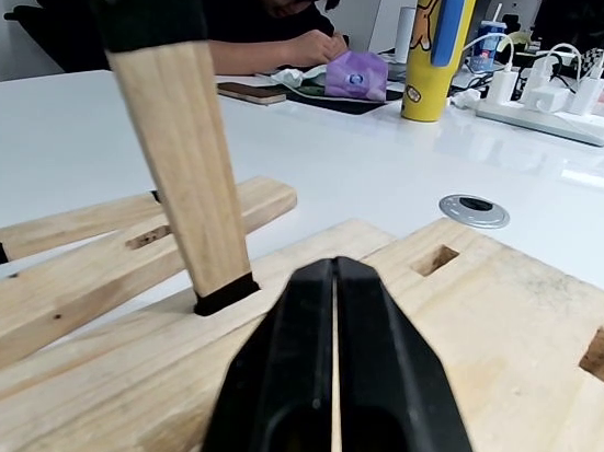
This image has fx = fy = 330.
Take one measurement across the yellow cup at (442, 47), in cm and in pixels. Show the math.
Physical size ≈ 7.5 cm
Opposite edges: (411, 42), (461, 51)
Size in the image = √((461 − 411)² + (51 − 42)²) = 51 px
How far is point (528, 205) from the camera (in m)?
0.313
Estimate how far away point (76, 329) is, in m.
0.157
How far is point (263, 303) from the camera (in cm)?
15.0
